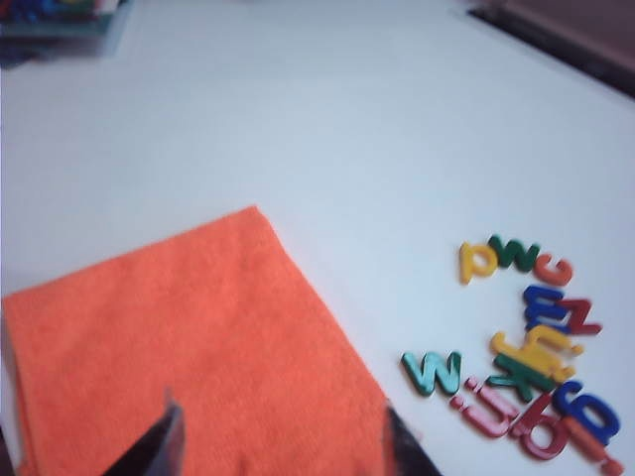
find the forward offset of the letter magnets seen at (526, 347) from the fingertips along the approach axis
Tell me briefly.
Approx. 12.5 cm.
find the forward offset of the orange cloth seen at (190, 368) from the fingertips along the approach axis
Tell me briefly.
Approx. 9.7 cm.
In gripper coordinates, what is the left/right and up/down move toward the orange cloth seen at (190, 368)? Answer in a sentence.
The sideways and vertical offset from the gripper's axis to the orange cloth seen at (190, 368) is 6.0 cm to the left and 9.4 cm down.
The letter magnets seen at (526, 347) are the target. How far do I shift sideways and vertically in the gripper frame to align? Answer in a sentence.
It's 12.1 cm to the right and 10.5 cm down.
